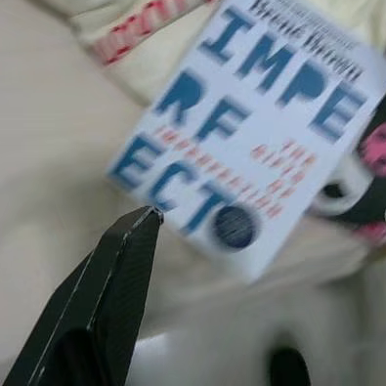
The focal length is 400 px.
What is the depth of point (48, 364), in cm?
6.3
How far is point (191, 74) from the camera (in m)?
0.30
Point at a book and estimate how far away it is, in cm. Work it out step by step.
Location: (257, 118)
Opposite edges: (180, 231), (326, 20)
Span in pixels = √((326 − 180)² + (231 − 20)²) = 257 px
True span ≈ 19.4 cm
Distance = focal length × true span ÷ span in pixels = 400 × 19.4 ÷ 257 = 30.2 cm
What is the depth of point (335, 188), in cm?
31.7
